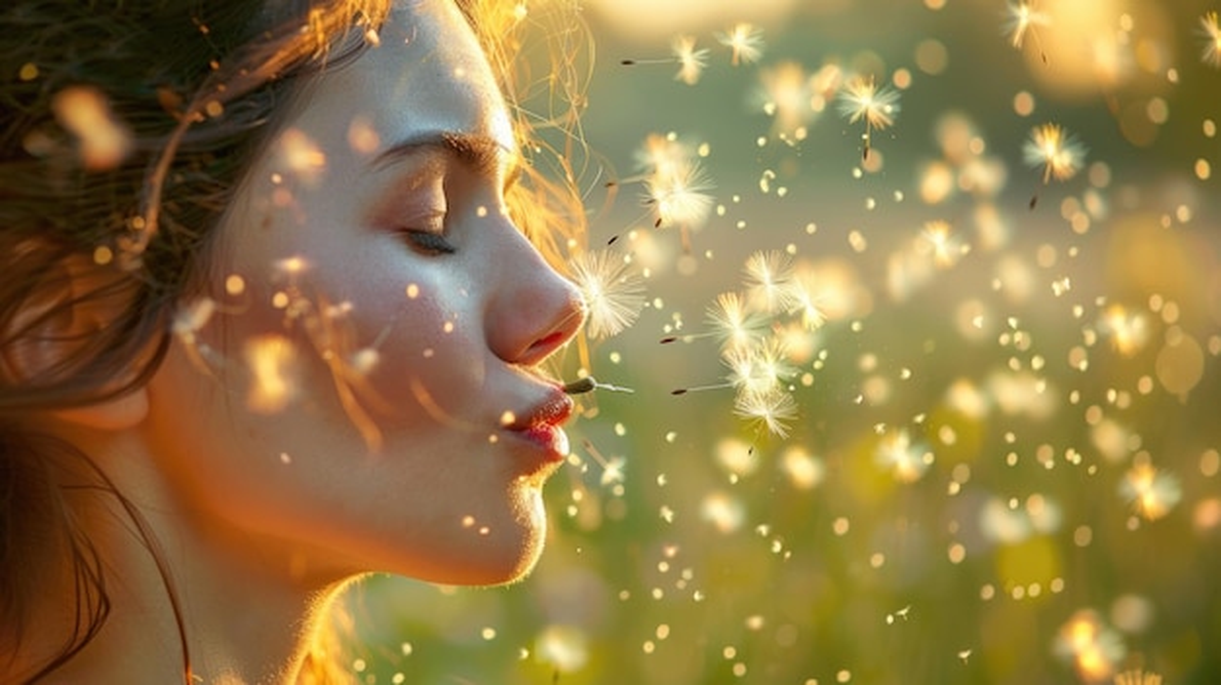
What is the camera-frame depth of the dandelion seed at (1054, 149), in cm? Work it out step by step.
Edge pixels: (1032, 128), (1073, 175)
True span across the line of sight ≈ 2.2 cm
Apparent span = √((1073 - 1032)² + (175 - 128)²) = 62 px
Focal length ≈ 3080 px
Depth = focal length × true span / apparent span = 3080 × 2.2 / 62 = 109.3 cm
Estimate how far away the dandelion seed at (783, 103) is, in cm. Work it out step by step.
Edge pixels: (786, 61), (786, 135)
True span across the line of sight ≈ 2.6 cm
Apparent span = 135 - 61 = 74 px
Depth = focal length × true span / apparent span = 3080 × 2.6 / 74 = 108.2 cm
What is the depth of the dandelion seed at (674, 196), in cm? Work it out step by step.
Edge pixels: (644, 198), (713, 198)
True span across the line of sight ≈ 2.2 cm
Apparent span = 713 - 644 = 69 px
Depth = focal length × true span / apparent span = 3080 × 2.2 / 69 = 98.2 cm
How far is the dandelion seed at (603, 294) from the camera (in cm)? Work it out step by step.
Edge pixels: (597, 249), (616, 335)
True span across the line of sight ≈ 2.7 cm
Apparent span = √((616 - 597)² + (335 - 249)²) = 88 px
Depth = focal length × true span / apparent span = 3080 × 2.7 / 88 = 94.5 cm
